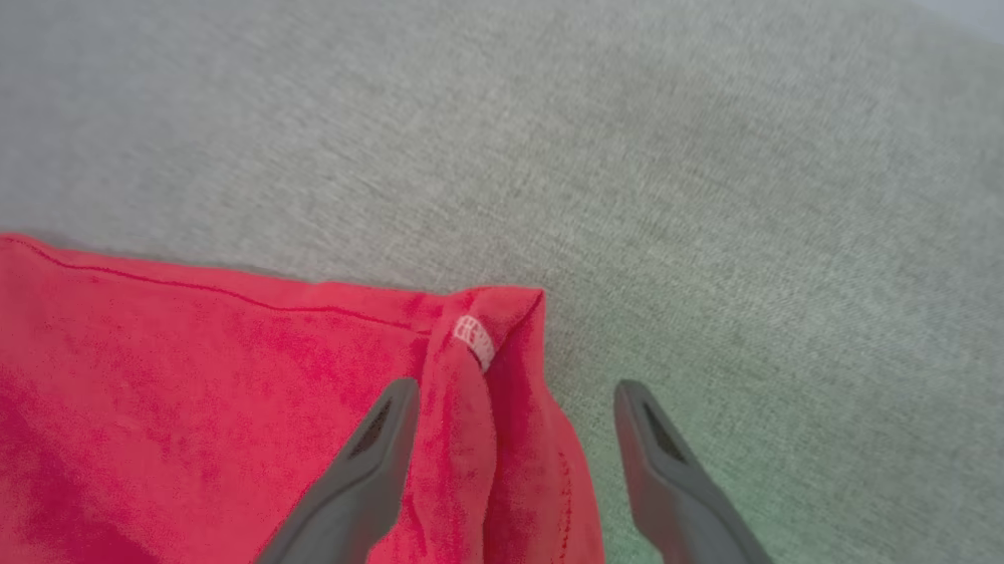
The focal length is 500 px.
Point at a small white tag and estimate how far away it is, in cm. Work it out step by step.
Pixel: (475, 339)
Edge pixels: (459, 318), (491, 360)
Apparent span = sqrt((491 - 459)^2 + (360 - 318)^2) = 53 px
True span ≈ 1.4 cm
Distance from the camera = focal length * true span / apparent span = 500 * 1.4 / 53 = 13.2 cm
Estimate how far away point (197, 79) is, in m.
0.174
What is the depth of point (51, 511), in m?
0.140
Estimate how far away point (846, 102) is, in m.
0.161
